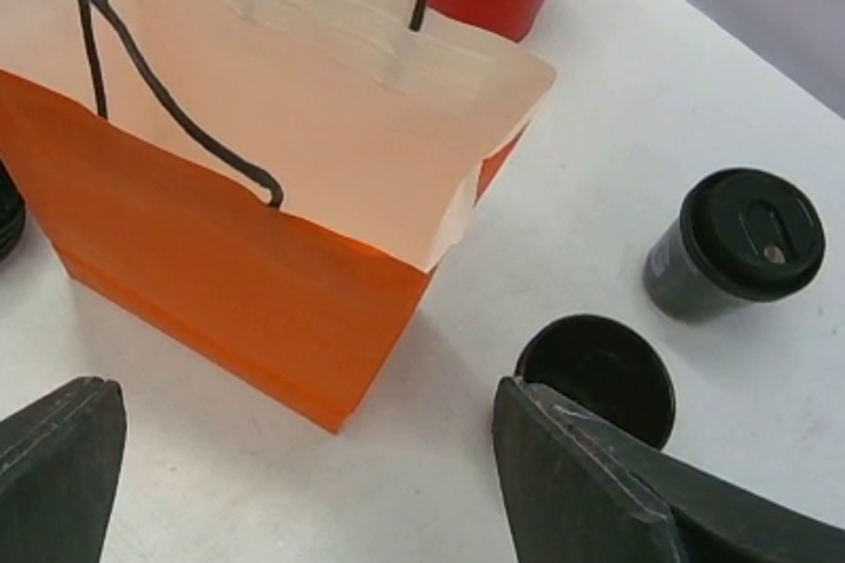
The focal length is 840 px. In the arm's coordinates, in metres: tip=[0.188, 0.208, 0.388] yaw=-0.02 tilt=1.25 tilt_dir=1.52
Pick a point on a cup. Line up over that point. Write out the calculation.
Cup: at (589, 358)
Going straight down, the gripper lands at: (239, 506)
Gap right in the picture ≈ 0.202 m
Gap up in the picture ≈ 0.080 m
Picture right, in the arm's axes = (cos(yaw), sin(yaw)) = (cos(-0.02), sin(-0.02)) = (1.000, -0.020)
Picture up, in the arm's axes = (-sin(yaw), cos(yaw)) = (0.020, 1.000)
Move = gap right * picture right + gap up * picture up = 0.202 * (1.000, -0.020) + 0.080 * (0.020, 1.000) = (0.204, 0.076) m
New position = tip + move = (0.188, 0.208) + (0.204, 0.076) = (0.392, 0.284) m
Length of the move = sqrt(0.204^2 + 0.076^2) = 0.218 m
Lined up before the move (within 0.02 m)? 0.218 >= 0.02, so no
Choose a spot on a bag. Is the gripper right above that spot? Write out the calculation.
Bag: at (244, 51)
Going straight down, the gripper lands at: (239, 506)
Gap right in the picture ≈ -0.009 m
Gap up in the picture ≈ 0.200 m
Picture right, in the arm's axes = (cos(yaw), sin(yaw)) = (cos(-0.02), sin(-0.02)) = (1.000, -0.020)
Picture up, in the arm's axes = (-sin(yaw), cos(yaw)) = (0.020, 1.000)
Move = gap right * picture right + gap up * picture up = -0.009 * (1.000, -0.020) + 0.200 * (0.020, 1.000) = (-0.005, 0.200) m
New position = tip + move = (0.188, 0.208) + (-0.005, 0.200) = (0.183, 0.408) m
Length of the move = sqrt((-0.005)^2 + 0.200^2) = 0.200 m
Lined up (within 0.02 m)? 0.200 >= 0.02, so no
